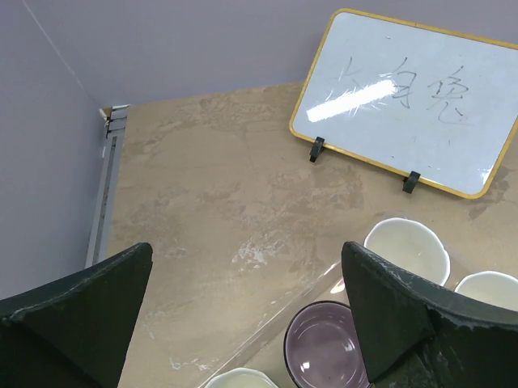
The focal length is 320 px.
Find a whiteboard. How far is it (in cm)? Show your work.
Pixel: (405, 97)
Edge pixels: (387, 168), (438, 29)
Span in pixels = √((438 − 387)² + (168 − 29)²) = 148 px
Actual span ≈ 20.9 cm
Depth = focal length × actual span / span in pixels = 320 × 20.9 / 148 = 45.2 cm
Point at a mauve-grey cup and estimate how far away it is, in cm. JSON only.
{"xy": [322, 355], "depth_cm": 34.8}
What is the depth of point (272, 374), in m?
0.361
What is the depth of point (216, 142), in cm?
55.1
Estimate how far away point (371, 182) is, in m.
0.485
